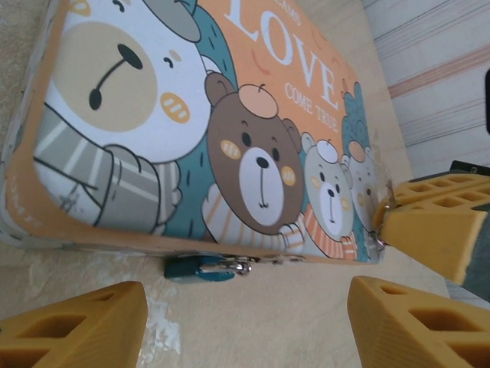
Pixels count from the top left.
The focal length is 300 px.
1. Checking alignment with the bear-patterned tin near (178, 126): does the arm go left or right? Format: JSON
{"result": "left"}
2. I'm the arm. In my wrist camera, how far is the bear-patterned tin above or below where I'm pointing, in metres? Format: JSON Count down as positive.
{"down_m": -0.051}
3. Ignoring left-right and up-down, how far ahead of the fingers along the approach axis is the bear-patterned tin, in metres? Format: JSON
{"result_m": 0.007}
